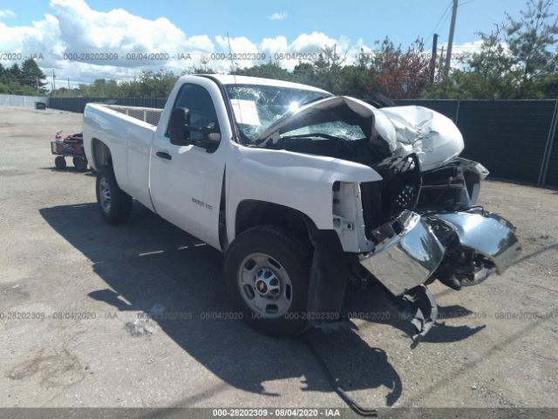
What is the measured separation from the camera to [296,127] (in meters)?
3.68

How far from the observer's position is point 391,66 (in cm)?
2048

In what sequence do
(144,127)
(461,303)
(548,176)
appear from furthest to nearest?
(548,176), (144,127), (461,303)

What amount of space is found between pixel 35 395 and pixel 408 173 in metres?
3.15

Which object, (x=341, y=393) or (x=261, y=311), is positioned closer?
(x=341, y=393)

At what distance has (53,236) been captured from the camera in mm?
5895

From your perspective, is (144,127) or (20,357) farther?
(144,127)

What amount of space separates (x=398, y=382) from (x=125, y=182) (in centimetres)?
419

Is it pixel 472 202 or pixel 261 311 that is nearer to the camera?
pixel 261 311

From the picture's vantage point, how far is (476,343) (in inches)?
142

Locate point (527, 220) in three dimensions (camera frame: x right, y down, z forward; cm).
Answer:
(444, 19, 749)

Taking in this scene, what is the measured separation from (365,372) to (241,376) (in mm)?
927

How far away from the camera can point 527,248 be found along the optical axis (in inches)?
235

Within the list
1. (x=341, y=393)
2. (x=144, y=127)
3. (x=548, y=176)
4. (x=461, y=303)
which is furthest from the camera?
(x=548, y=176)

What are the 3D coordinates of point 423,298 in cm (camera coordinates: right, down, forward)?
(110, 68, 320)

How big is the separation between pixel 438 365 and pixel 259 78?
3.50m

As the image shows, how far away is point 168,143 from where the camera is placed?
14.9ft

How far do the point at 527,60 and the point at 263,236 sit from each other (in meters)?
17.0

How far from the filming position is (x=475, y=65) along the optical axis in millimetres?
18125

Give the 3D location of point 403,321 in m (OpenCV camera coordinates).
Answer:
(1.17, 1.05, 3.95)

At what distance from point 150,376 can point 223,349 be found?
23.7 inches

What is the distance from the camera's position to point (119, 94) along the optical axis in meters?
57.5

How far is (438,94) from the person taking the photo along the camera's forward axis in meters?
18.2
